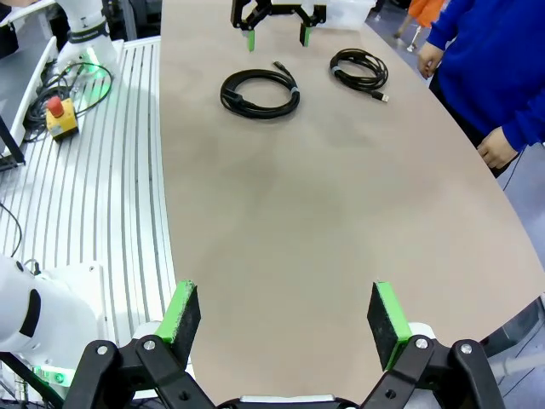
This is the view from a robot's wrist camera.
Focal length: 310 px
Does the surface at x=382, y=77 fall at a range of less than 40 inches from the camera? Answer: Yep
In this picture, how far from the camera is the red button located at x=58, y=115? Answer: I'd estimate 22.9 inches.
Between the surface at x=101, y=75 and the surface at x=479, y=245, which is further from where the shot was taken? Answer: The surface at x=101, y=75 is the more distant one.
